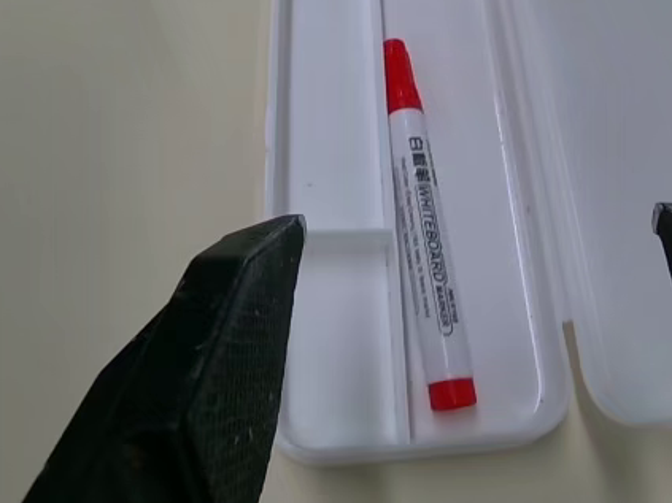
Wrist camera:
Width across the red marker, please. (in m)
I'd estimate 0.014 metres.

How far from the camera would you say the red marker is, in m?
It's roughly 0.188 metres from the lens.

